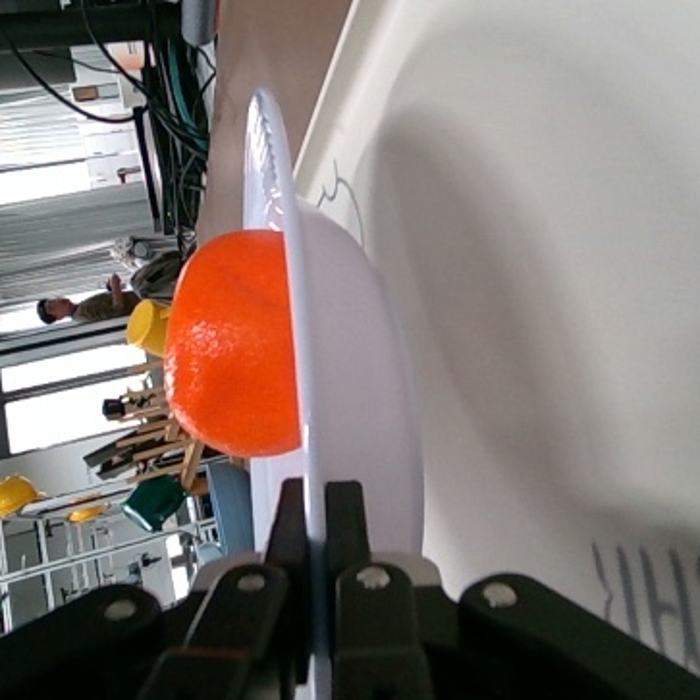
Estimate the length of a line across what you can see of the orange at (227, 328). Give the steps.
True size ≈ 6.4 cm
Opposite edges: (221, 235), (236, 456)
Size in pixels = sqrt((236 - 221)^2 + (456 - 235)^2) = 222 px
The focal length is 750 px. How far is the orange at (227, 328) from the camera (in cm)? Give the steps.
Depth = focal length * true size / size in pixels = 750 * 6.4 / 222 = 21.6 cm
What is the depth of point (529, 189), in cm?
19.0
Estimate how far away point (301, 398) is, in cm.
15.4
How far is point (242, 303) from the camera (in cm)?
20.4
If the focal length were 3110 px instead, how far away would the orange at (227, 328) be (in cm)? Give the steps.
Depth = focal length * true size / size in pixels = 3110 * 6.4 / 222 = 89.7 cm
